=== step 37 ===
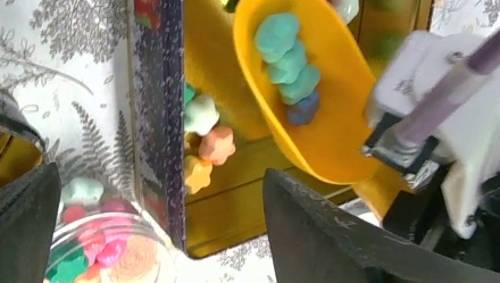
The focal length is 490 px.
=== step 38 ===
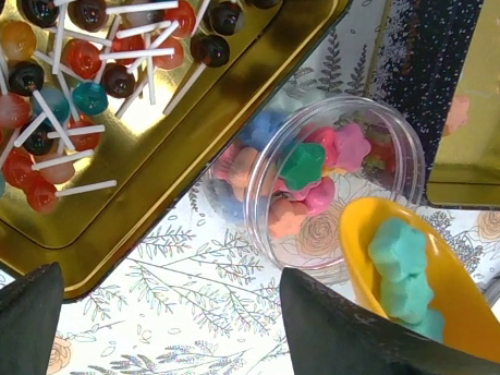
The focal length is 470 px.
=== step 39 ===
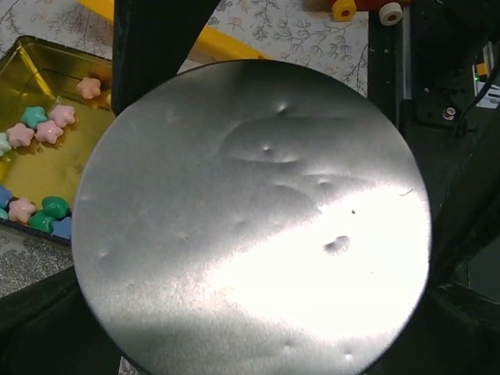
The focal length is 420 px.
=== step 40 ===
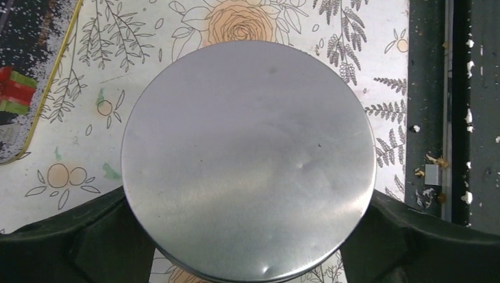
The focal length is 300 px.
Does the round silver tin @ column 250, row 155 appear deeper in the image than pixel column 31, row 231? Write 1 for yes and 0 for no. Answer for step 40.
1
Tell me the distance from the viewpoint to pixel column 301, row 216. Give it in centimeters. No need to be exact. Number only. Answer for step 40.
9
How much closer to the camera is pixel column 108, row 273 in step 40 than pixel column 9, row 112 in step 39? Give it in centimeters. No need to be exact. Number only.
33
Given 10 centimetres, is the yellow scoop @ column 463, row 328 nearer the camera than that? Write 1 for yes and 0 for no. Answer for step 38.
0
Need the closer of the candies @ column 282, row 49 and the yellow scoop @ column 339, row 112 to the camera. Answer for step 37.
candies
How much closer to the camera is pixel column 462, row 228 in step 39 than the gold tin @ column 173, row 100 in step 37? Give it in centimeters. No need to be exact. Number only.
13
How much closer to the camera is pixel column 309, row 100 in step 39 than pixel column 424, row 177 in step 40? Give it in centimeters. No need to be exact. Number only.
9
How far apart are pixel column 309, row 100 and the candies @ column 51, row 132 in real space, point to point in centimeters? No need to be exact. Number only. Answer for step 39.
36
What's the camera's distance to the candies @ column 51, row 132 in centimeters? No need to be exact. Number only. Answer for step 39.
40
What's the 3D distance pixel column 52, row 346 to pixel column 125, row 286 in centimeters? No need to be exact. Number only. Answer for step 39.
2
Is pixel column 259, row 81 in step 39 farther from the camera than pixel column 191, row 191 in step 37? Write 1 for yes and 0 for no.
0
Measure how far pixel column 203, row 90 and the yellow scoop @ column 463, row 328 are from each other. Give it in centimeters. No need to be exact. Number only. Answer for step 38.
15
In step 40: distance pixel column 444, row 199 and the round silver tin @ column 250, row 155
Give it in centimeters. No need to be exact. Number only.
17
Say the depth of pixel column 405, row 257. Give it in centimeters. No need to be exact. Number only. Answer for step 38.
17
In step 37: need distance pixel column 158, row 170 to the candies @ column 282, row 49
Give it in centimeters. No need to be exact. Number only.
9
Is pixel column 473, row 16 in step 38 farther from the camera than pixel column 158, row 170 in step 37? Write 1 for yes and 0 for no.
0
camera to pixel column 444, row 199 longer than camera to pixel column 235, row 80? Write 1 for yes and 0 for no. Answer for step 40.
1
